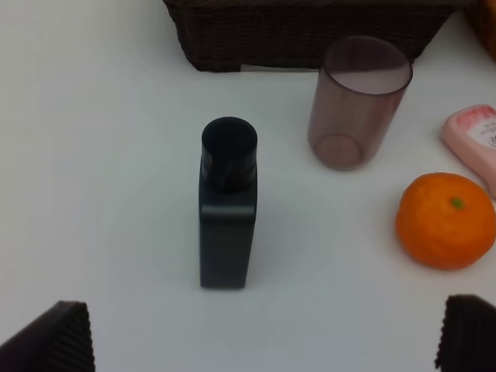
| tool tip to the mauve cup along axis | 278mm. |
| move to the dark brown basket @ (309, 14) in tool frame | 50mm right, 28mm up, 387mm forward. |
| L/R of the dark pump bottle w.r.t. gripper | Left. |
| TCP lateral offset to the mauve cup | 75mm right. |
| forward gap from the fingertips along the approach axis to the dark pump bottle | 165mm. |
